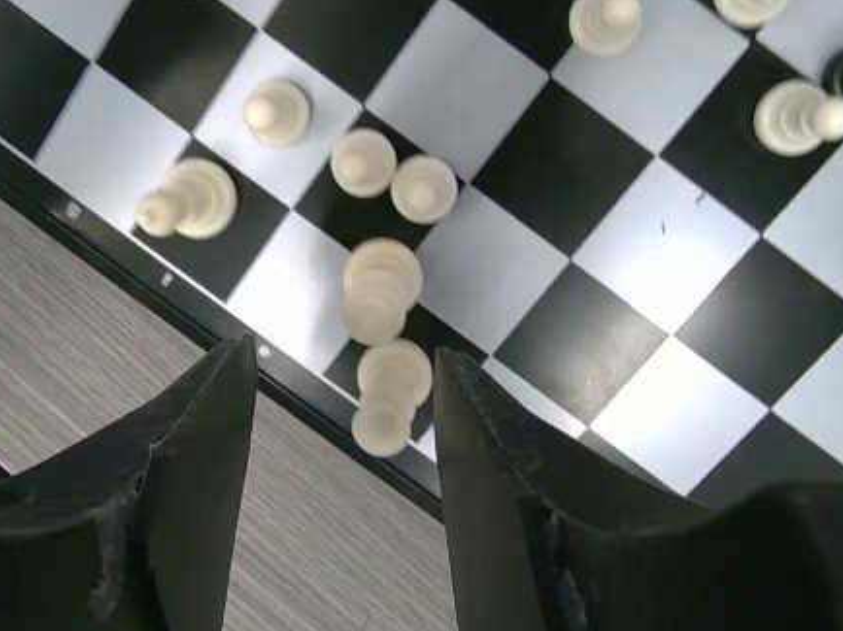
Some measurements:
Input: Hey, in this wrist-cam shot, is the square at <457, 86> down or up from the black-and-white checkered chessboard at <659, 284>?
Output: Up.
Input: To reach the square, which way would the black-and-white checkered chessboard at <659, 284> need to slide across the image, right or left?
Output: Left.
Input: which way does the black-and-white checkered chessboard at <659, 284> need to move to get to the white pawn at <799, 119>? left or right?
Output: Right.
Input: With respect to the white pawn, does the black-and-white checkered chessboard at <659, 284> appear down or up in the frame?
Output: Down.
